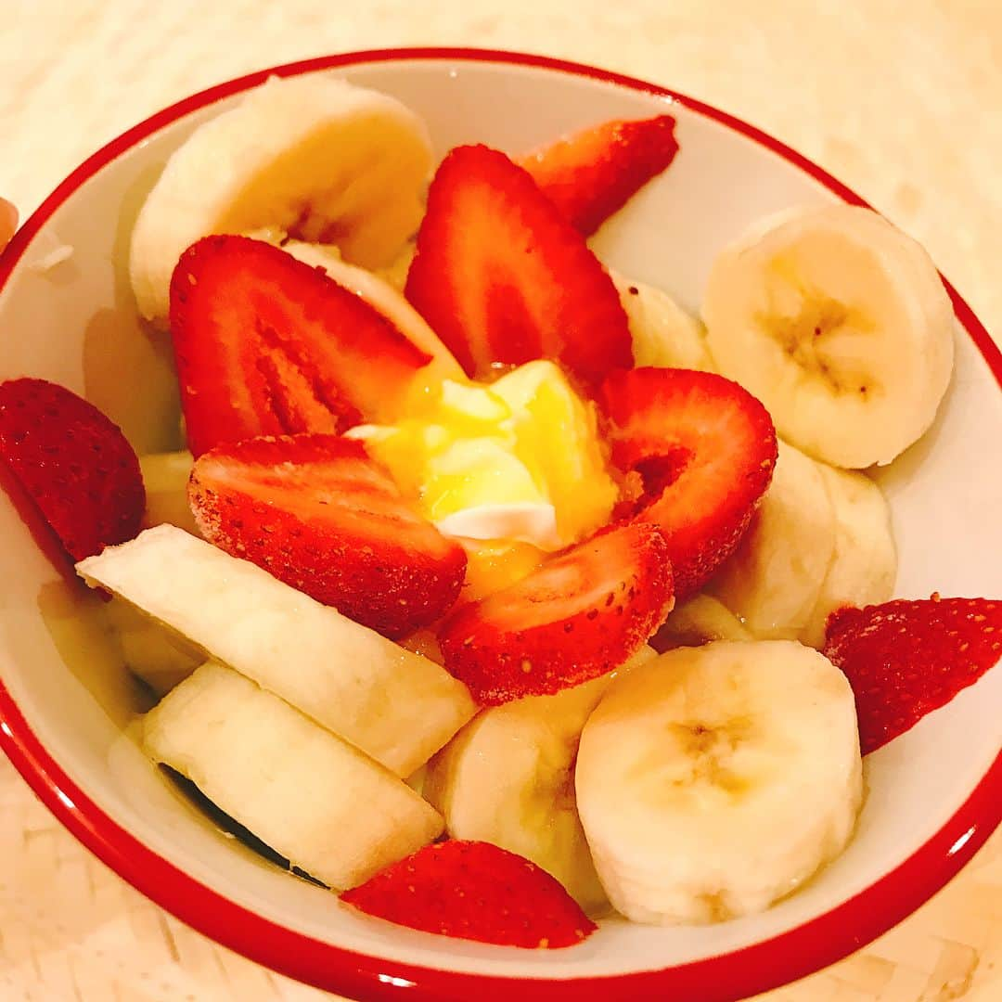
**i need the depth for the sliced strawberry seen at (327, 527)
A) 17.2 centimeters
B) 10.5 centimeters**
A

**What's the biggest dimension of the round banana slice seen at (289, 180)?
A) 2.4 centimeters
B) 1.6 centimeters
C) 3.6 centimeters**
C

**Could you tell me how far apart the sliced strawberry seen at (327, 527) and the round banana slice seen at (289, 180) really are?
A) 1.5 centimeters
B) 5.0 centimeters
C) 2.8 centimeters
D) 8.9 centimeters**
B

**Tell me: the round banana slice seen at (289, 180) or the banana chunk seen at (288, 646), which is nearer the camera?
A) the round banana slice
B) the banana chunk**
B

**How much length does the banana chunk seen at (288, 646) have?
A) 7.1 centimeters
B) 2.1 centimeters
C) 3.9 centimeters
D) 12.9 centimeters**
C

